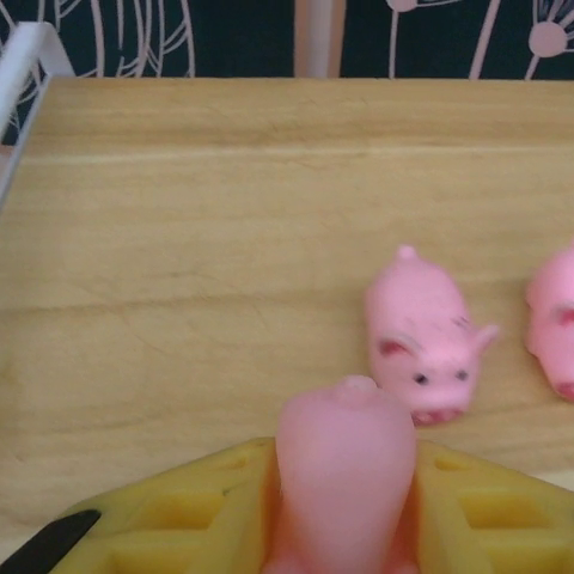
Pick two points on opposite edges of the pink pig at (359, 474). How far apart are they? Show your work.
True size ≈ 2.3 cm
Edge pixels: (280, 474), (413, 474)
Size in pixels = 413 - 280 = 133 px
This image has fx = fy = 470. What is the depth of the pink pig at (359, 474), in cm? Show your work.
Depth = focal length · true size / size in pixels = 470 · 2.3 / 133 = 8.1 cm
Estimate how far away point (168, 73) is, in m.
0.440
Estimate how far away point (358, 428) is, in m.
0.079
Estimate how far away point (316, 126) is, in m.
0.209
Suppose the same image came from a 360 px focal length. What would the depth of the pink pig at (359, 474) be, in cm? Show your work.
Depth = focal length · true size / size in pixels = 360 · 2.3 / 133 = 6.2 cm
